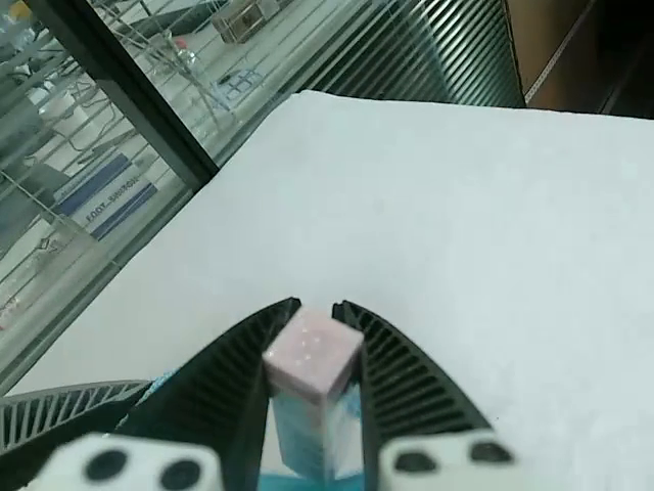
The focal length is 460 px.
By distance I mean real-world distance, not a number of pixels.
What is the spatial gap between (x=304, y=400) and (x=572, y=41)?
1.33m

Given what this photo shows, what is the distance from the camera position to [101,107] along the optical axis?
1.930 feet

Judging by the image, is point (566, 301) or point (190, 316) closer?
point (566, 301)

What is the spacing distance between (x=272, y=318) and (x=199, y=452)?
4.9cm

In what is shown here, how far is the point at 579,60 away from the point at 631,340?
115.5 cm

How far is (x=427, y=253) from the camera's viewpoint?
403 mm

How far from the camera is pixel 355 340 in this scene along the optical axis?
112 millimetres

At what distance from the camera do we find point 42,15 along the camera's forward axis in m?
0.50

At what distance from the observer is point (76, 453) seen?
74 mm

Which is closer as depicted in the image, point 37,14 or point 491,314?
point 491,314

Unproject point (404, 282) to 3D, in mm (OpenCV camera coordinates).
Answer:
(58, 32, 394)

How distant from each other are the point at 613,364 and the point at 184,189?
0.59m

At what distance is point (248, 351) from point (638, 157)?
0.39m

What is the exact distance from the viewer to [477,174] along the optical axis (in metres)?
0.44

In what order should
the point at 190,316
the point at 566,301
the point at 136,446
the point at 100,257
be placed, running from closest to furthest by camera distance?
the point at 136,446 < the point at 566,301 < the point at 190,316 < the point at 100,257

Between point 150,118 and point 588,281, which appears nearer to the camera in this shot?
point 588,281

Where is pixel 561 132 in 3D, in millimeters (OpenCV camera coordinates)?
(207, -105, 427)

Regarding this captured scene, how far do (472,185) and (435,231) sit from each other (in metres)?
0.06

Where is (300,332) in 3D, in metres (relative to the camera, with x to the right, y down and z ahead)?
(-0.009, 0.021, 0.113)

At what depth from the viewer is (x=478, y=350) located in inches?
13.09

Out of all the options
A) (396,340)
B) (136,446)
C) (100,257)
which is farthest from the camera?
(100,257)

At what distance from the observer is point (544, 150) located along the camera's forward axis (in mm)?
422

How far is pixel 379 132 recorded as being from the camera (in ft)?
1.75
